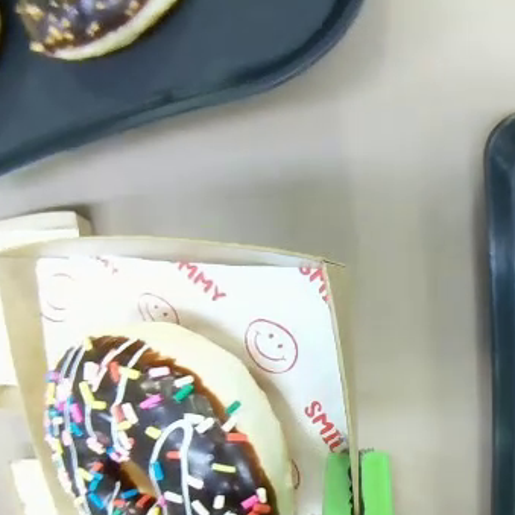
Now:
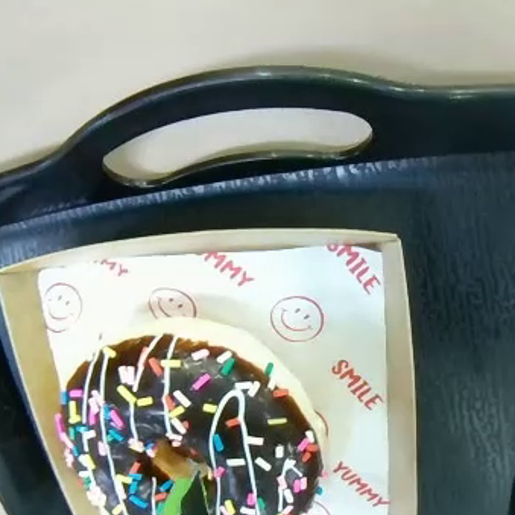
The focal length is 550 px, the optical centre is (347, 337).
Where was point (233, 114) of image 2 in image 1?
out of view
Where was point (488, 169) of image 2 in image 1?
out of view
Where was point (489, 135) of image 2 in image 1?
out of view
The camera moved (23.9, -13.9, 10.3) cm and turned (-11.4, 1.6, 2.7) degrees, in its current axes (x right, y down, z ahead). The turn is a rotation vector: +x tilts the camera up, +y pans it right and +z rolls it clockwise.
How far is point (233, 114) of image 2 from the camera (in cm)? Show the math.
Same point in image 1: out of view, so can't triangulate
Estimated depth ≈ 16.0 cm
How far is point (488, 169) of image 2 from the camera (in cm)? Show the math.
Same point in image 1: out of view, so can't triangulate
Estimated depth ≈ 16.2 cm
